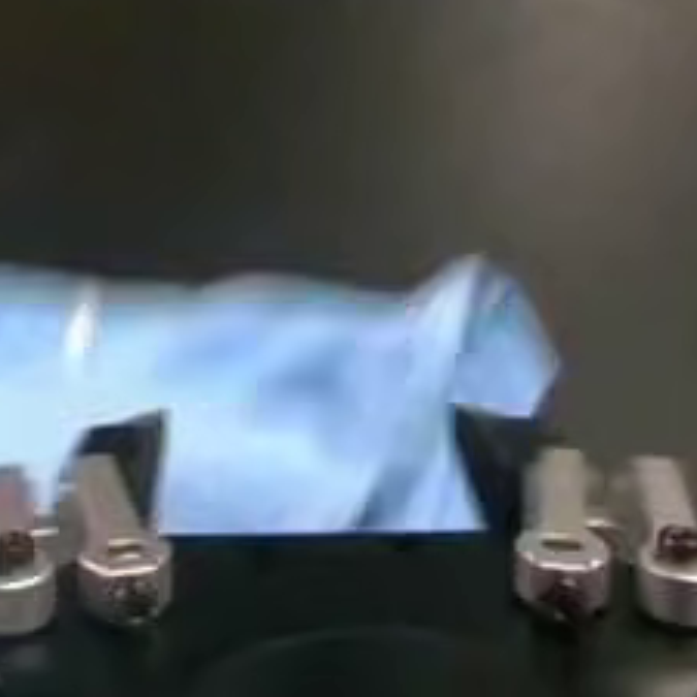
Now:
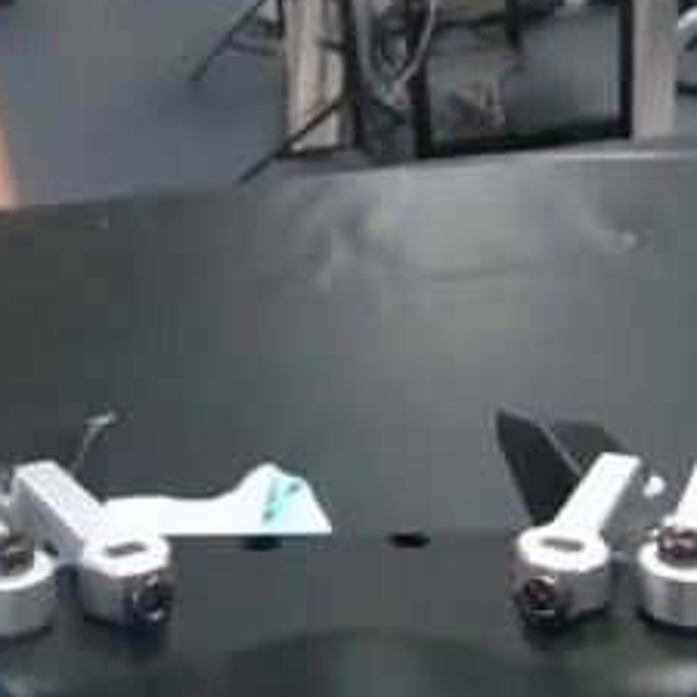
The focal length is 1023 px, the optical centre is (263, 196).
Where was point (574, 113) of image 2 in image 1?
out of view
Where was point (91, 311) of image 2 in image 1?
[293, 41]
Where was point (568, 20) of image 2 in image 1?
out of view
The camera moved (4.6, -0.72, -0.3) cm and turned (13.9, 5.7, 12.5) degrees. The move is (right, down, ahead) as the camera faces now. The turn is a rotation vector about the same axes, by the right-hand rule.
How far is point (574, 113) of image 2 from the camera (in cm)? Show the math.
In image 1: out of view, so can't triangulate
Estimated depth ≈ 278.1 cm
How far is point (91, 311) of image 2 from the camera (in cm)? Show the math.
In image 1: (293, 41)
Lens distortion: small
Corrected for the turn = (293, 41) rotated by (-13.9, -5.7, -12.5) degrees = (184, 297)
Disparity in x = 184 - 91 = 93 px
Pixels from centre = 184 - 263 = -79 px
Depth = (focal length × move right - pixels from centre × move ahead) / disparity = (1023 × 4.6 - (-79) × (-0.3)) / 93 = (4705.8 - 23.7) / 93 = 4682.1 / 93 = 50.3 cm
